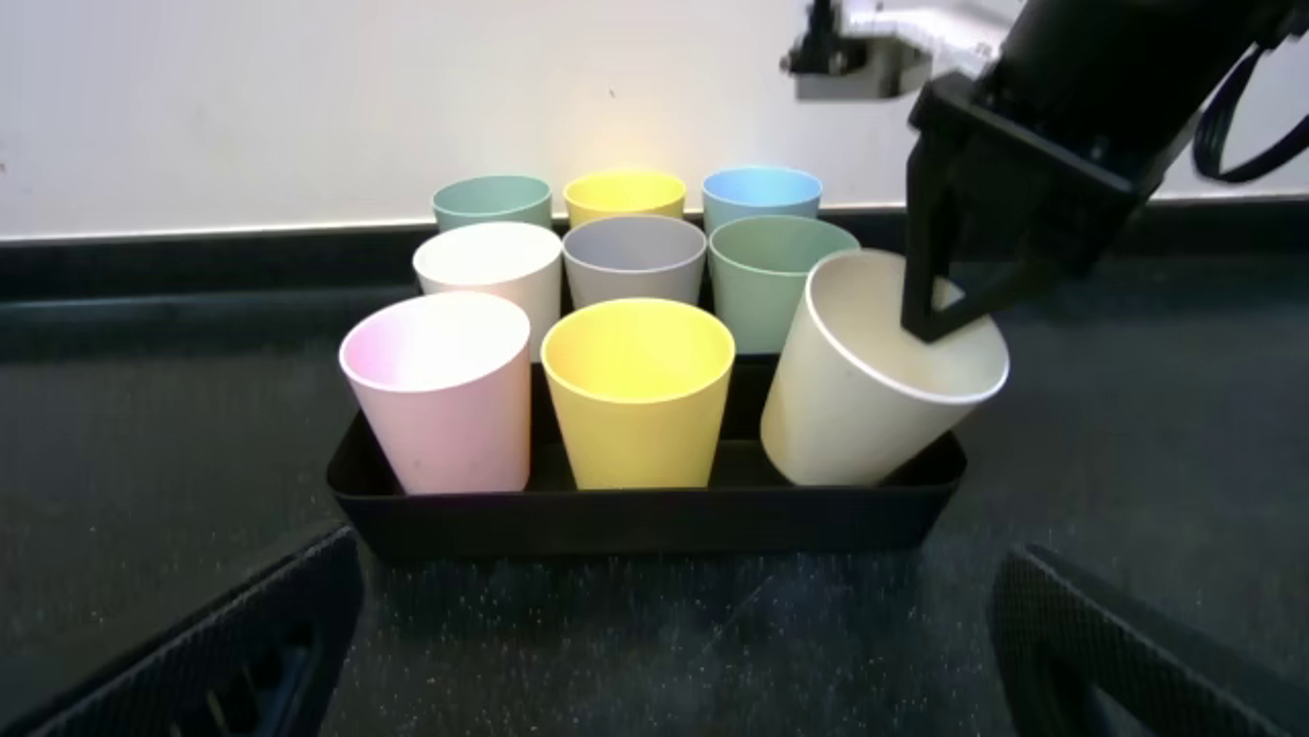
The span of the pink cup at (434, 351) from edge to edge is 6.7 cm.
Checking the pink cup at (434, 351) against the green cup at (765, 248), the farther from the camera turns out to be the green cup.
